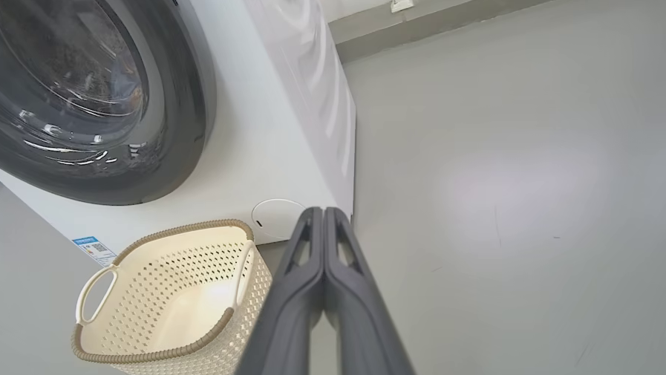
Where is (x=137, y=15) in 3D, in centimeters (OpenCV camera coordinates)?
(-20.7, -18.2, 36.1)

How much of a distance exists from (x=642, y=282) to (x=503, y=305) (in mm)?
160

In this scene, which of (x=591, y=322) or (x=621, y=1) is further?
(x=621, y=1)

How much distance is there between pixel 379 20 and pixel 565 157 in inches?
31.99

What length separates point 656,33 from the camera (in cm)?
79.0

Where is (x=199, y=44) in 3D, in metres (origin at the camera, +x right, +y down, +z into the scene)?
(-0.153, -0.164, 0.401)

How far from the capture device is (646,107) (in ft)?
2.132

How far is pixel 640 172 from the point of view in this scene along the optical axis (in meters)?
0.563

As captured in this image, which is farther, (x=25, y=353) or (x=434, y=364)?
(x=25, y=353)

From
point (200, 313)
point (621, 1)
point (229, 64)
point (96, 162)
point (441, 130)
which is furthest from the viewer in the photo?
point (621, 1)

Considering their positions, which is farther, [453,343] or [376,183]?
[376,183]

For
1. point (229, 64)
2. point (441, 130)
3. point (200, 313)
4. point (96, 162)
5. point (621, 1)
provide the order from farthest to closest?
point (621, 1) > point (441, 130) > point (200, 313) > point (96, 162) > point (229, 64)

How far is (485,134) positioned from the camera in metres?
0.746

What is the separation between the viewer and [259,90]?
0.464 metres

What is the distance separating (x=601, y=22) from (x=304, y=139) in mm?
870

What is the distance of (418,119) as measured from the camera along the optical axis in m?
0.861

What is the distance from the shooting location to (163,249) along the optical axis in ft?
2.129

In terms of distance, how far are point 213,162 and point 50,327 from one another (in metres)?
0.584

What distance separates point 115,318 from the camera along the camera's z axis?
59.6 centimetres

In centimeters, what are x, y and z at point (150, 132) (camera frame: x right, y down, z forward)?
(-25.4, -7.6, 49.0)

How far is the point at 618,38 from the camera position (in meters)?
0.825

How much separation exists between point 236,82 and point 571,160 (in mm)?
553

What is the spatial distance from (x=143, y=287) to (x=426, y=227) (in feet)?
1.671
